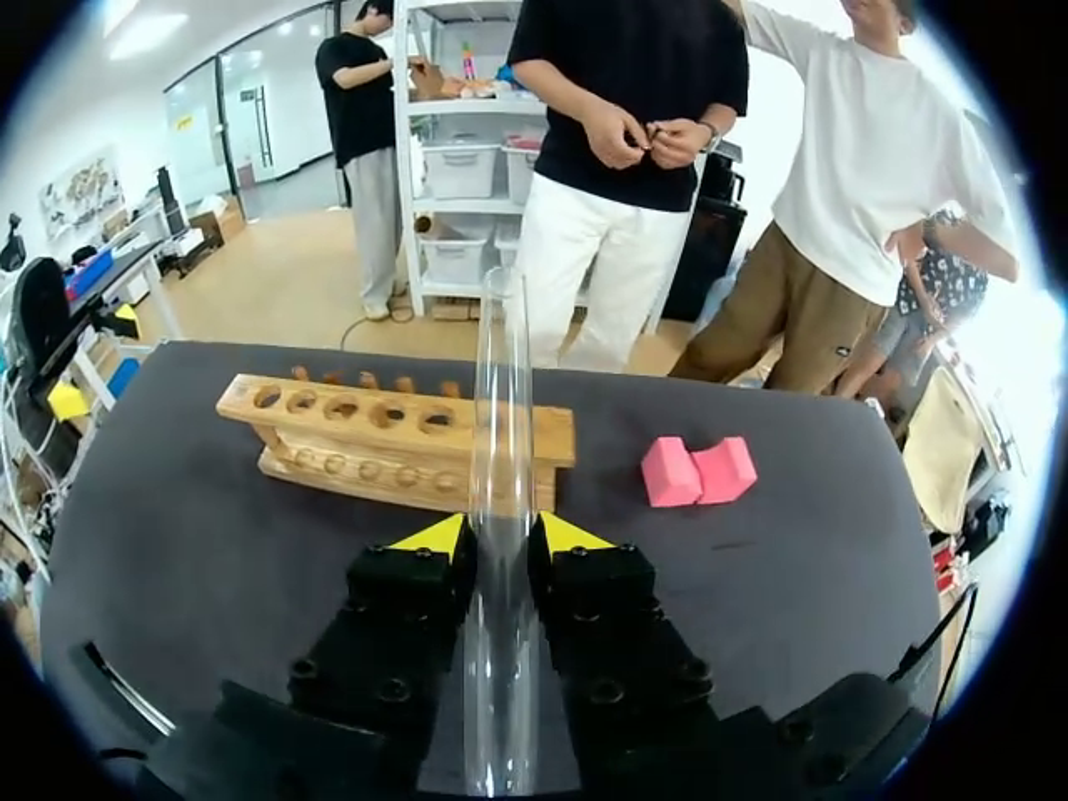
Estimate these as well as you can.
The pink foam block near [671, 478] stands 3.8 centimeters high.
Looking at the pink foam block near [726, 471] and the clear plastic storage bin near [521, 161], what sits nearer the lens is the pink foam block.
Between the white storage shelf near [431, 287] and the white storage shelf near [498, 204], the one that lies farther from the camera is the white storage shelf near [431, 287].
